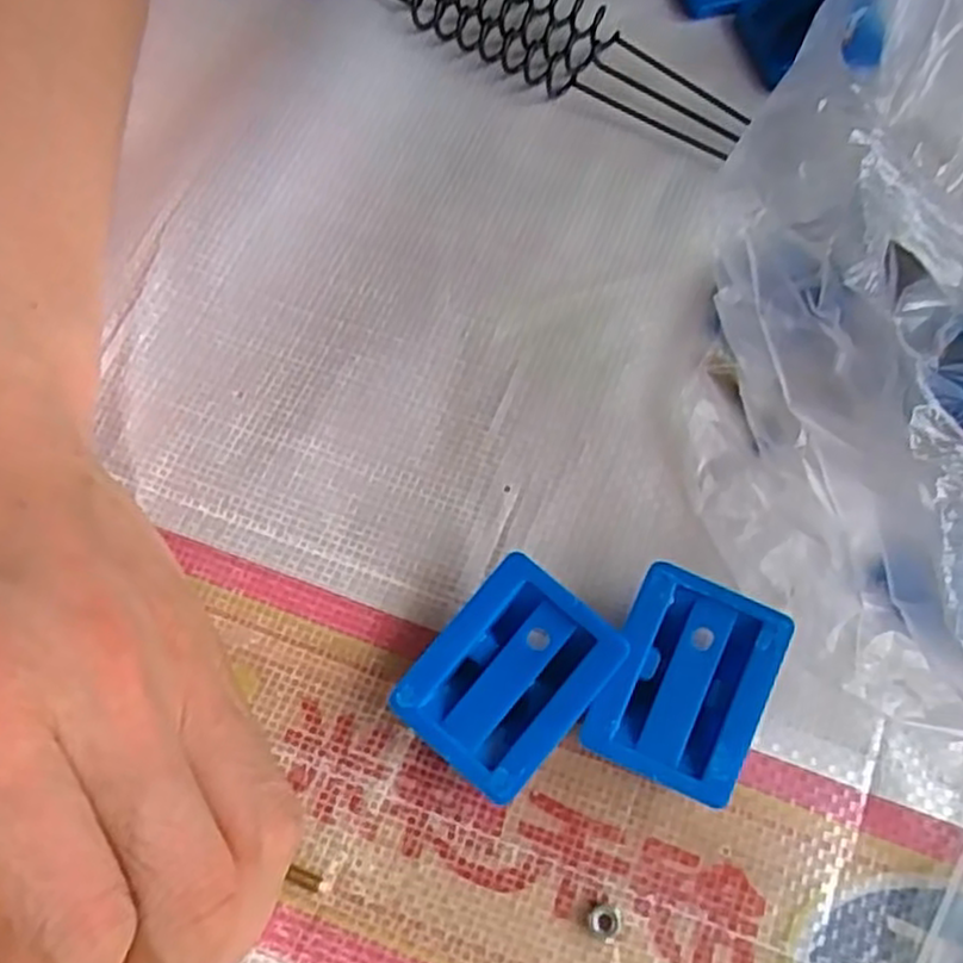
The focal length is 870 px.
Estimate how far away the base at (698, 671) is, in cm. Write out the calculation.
Opposite edges: (730, 589), (647, 778)
True span ≈ 4.7 cm
Span in the image = sqrt((730 - 647)^2 + (778 - 589)^2) = 206 px
Distance from the camera = focal length * true span / span in the image = 870 * 4.7 / 206 = 19.8 cm
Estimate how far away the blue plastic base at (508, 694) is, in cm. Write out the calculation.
Opposite edges: (571, 593), (437, 755)
True span ≈ 4.7 cm
Span in the image = sqrt((571 - 437)^2 + (755 - 593)^2) = 210 px
Distance from the camera = focal length * true span / span in the image = 870 * 4.7 / 210 = 19.5 cm
